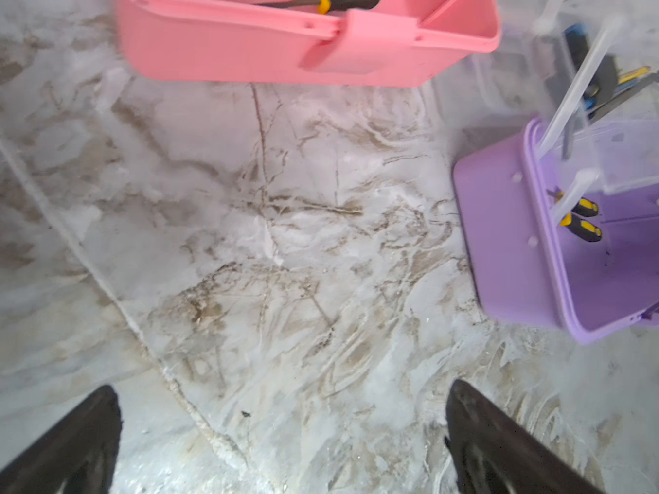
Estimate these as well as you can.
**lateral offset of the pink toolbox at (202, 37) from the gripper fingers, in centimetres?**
Left: 4.1 cm

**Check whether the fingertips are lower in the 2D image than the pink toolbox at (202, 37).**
Yes

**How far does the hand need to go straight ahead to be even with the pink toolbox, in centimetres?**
12.4 cm

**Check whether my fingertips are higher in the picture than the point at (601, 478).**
Yes

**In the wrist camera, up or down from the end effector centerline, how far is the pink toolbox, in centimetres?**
Up: 8.8 cm

